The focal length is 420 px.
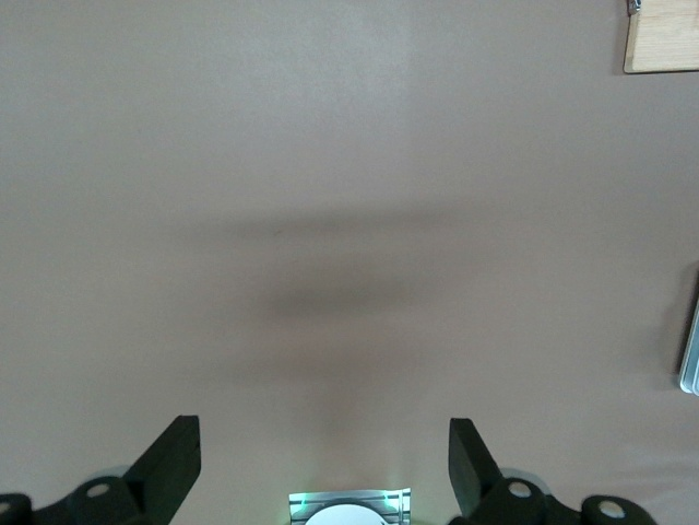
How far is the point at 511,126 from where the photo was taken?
0.503 m

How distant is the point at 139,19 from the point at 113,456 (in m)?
0.594

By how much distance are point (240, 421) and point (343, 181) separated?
1.243 ft

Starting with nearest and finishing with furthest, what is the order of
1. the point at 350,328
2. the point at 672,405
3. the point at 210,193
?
the point at 210,193
the point at 350,328
the point at 672,405

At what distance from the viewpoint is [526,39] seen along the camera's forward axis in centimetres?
47.4

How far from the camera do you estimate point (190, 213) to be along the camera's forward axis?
521mm

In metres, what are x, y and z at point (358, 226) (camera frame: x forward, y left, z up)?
(0.535, -0.007, 0.051)

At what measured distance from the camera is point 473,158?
20.20 inches

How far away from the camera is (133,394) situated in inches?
23.52

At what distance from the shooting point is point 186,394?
1.971 ft

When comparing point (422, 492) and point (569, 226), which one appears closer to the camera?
point (569, 226)

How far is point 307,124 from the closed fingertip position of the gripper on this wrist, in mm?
404

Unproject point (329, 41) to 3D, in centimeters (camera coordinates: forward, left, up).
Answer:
(46.7, 2.6, 25.1)

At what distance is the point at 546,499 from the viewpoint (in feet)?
0.346

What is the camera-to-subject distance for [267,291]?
0.557 metres

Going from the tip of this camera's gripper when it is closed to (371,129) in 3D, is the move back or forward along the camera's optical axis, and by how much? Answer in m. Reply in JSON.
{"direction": "forward", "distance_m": 0.334}

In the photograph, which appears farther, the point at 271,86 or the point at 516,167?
the point at 516,167

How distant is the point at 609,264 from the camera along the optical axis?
56.4cm

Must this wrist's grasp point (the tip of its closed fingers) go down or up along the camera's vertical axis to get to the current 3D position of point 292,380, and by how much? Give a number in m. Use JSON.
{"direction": "down", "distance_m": 0.098}

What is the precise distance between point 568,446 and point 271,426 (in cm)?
46.2

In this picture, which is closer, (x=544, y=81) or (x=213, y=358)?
(x=544, y=81)

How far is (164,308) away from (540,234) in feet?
1.648

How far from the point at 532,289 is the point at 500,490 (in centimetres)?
51.0

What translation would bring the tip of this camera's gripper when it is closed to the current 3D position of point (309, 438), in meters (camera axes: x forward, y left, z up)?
(0.469, 0.055, -0.194)

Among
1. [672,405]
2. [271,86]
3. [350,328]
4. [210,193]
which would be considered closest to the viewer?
[271,86]

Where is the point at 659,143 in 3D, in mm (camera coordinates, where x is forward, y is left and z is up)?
(516, -377, 152)

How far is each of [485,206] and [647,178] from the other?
20.7 centimetres
